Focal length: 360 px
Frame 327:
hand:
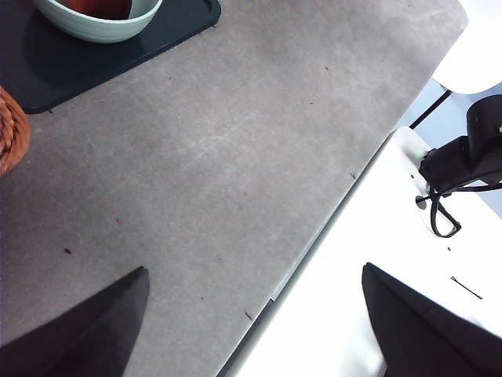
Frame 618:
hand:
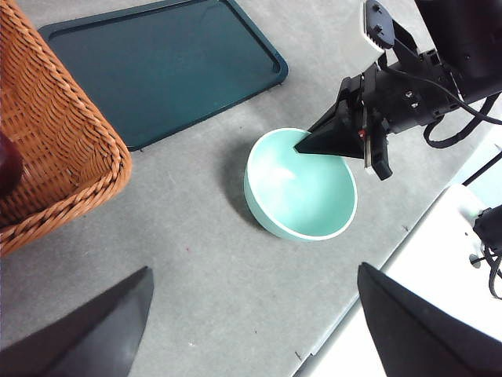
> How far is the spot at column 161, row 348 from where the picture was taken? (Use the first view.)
11.0 inches
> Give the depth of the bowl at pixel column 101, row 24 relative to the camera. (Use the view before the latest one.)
11.6 inches
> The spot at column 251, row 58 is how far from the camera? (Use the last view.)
18.5 inches
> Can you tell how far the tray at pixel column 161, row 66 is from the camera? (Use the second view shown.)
16.0 inches
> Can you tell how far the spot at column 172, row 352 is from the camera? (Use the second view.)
11.5 inches
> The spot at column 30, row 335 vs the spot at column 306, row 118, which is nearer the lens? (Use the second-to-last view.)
the spot at column 30, row 335
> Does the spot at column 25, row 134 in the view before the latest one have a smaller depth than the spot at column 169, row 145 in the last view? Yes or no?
yes
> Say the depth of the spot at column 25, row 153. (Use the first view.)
11.2 inches
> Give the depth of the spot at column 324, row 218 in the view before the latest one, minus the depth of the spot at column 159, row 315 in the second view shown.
3.8 inches
